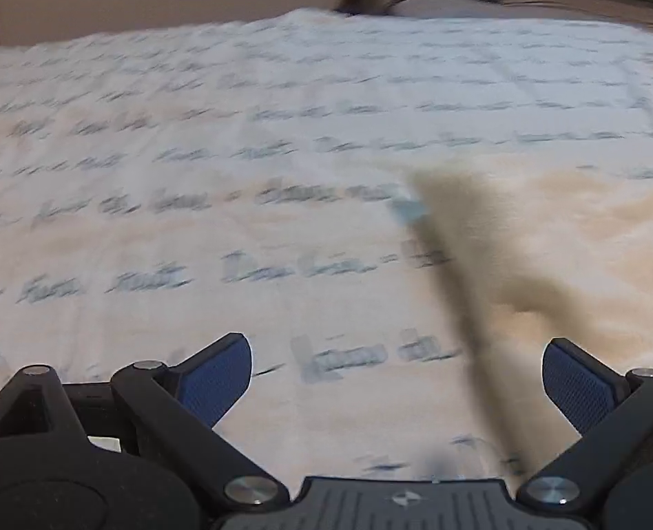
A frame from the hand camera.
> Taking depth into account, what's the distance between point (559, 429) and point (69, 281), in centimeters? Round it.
25cm
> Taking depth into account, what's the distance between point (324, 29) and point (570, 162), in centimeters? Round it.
39cm
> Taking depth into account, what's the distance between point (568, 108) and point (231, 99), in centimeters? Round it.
33cm
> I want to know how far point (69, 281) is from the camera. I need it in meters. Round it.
0.26m
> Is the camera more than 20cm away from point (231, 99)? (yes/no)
yes
